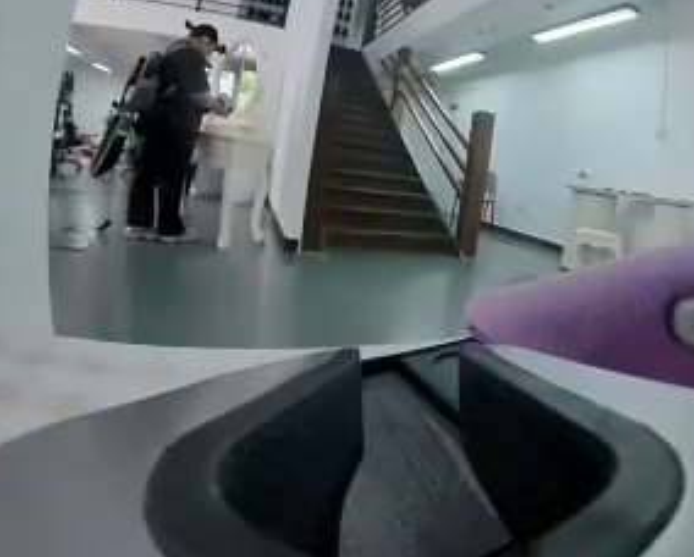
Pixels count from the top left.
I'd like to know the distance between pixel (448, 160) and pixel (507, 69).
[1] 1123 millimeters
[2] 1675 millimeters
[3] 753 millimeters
[2] 1675 millimeters
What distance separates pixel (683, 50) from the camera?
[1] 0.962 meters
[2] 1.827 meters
[2] 1.827 meters
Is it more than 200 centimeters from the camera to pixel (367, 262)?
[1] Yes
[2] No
[1] Yes
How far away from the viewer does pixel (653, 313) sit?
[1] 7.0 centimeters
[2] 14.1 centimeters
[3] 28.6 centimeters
[2] 14.1 centimeters
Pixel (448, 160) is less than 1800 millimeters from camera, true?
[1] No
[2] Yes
[1] No
